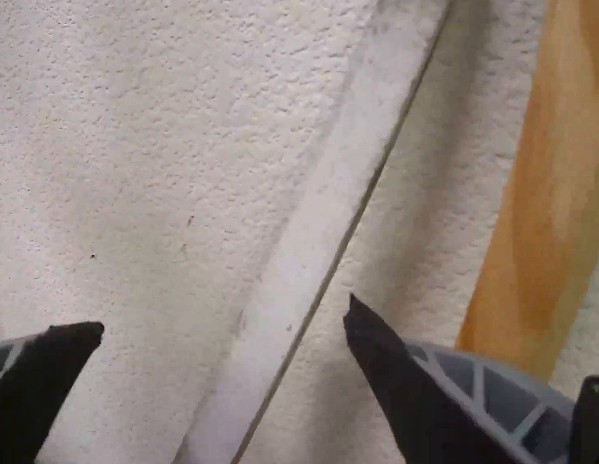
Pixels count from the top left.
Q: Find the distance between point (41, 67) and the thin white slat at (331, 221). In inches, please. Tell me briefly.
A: Best guess: 8.1 inches.
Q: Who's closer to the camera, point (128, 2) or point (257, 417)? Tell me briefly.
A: Point (257, 417).
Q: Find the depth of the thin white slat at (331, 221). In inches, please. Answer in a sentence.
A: It's roughly 4.5 inches from the lens.
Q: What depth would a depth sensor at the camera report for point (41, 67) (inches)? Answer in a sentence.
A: I'd say 8.1 inches.
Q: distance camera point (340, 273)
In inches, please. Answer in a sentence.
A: Its depth is about 6.7 inches.
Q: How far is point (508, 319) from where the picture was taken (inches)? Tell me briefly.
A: 3.7 inches.
